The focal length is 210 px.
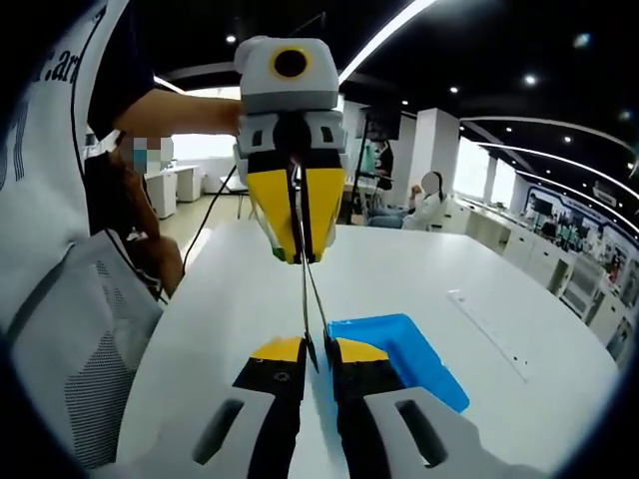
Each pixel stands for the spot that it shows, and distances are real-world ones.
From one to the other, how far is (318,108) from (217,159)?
14.812ft

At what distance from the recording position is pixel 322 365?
23.9 cm

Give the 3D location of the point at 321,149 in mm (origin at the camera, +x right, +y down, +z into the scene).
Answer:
(0, -61, 125)

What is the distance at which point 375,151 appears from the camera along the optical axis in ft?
5.884

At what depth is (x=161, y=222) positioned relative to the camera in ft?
8.104

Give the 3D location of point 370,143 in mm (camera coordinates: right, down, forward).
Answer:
(467, -955, 1792)

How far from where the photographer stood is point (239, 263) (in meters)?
0.444

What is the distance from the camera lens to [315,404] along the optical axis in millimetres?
185

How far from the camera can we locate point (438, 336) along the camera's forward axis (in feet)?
0.971

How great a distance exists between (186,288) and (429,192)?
2.238 m

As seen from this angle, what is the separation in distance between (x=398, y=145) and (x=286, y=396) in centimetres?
483.8

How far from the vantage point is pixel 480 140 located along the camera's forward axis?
3.771 m

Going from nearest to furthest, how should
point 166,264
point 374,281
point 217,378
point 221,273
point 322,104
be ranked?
1. point 322,104
2. point 217,378
3. point 221,273
4. point 374,281
5. point 166,264

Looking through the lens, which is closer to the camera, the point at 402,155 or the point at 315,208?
the point at 315,208

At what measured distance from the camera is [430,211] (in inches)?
75.53

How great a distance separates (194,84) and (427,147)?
5.008 m

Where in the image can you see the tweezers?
(305, 280)

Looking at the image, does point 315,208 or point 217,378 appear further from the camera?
point 217,378
